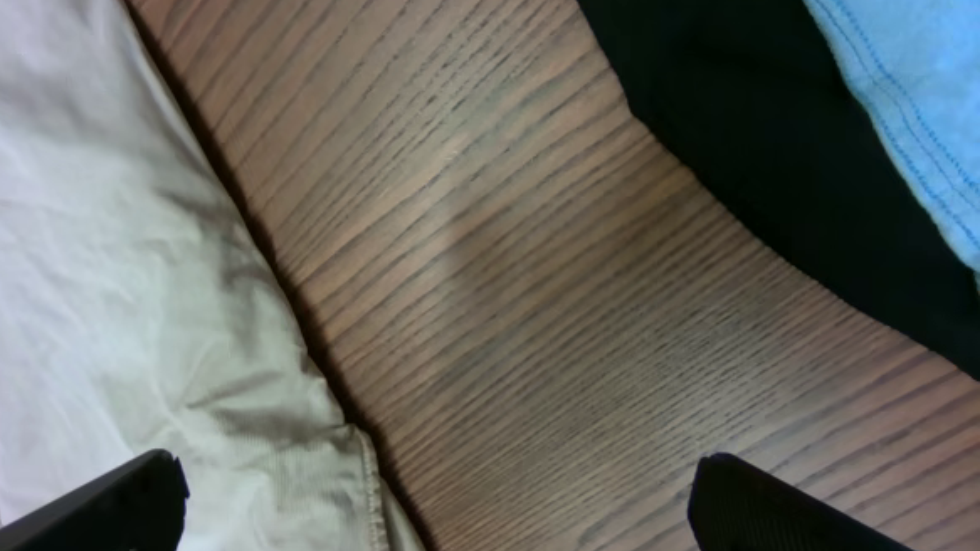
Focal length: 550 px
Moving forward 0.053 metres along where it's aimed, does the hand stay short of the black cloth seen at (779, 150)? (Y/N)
Y

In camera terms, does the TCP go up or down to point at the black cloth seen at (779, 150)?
up

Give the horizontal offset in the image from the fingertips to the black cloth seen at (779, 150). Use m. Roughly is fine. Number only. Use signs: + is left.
-0.11

